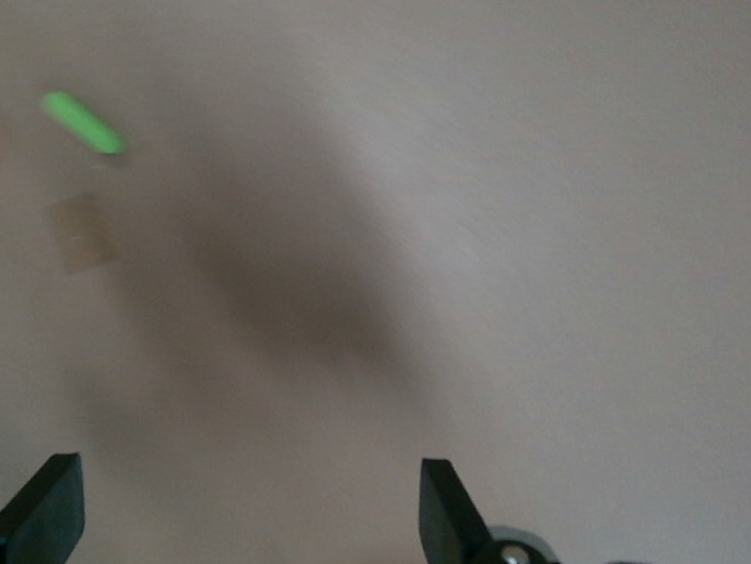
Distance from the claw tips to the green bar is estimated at 15.7 centimetres.
